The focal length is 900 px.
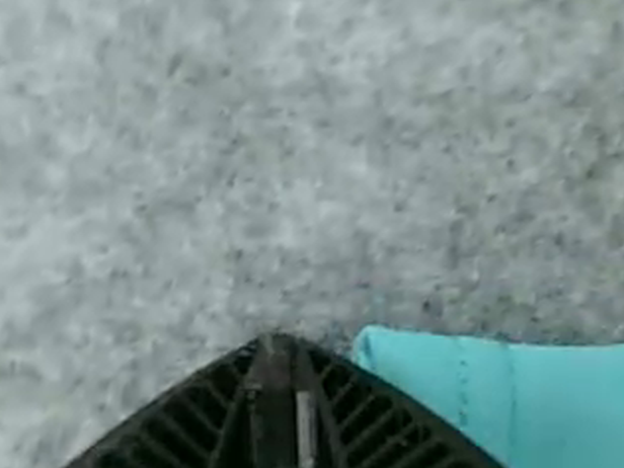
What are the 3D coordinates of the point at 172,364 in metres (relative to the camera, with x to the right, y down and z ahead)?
(-0.018, 0.017, 0.120)

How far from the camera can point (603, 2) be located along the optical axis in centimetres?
11.3

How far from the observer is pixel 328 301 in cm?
11.9

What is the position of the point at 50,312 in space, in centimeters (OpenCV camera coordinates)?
(-3.4, 1.0, 11.7)

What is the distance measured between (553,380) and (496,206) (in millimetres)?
26

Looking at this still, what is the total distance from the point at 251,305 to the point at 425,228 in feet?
0.082

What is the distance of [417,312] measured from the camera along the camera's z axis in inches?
4.73

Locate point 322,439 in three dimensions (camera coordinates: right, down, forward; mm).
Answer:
(1, 25, 110)

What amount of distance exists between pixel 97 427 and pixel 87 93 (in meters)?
0.044

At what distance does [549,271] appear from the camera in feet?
0.393

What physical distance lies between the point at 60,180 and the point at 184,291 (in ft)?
0.069

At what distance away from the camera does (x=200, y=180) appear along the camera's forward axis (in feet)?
0.377

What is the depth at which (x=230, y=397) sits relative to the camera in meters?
0.117

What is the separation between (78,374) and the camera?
4.70 inches

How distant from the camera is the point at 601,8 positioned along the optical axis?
113 mm

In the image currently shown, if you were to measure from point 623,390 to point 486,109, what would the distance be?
4.4 centimetres

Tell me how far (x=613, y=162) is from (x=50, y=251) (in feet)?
0.242

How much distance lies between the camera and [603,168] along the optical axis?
0.385 ft
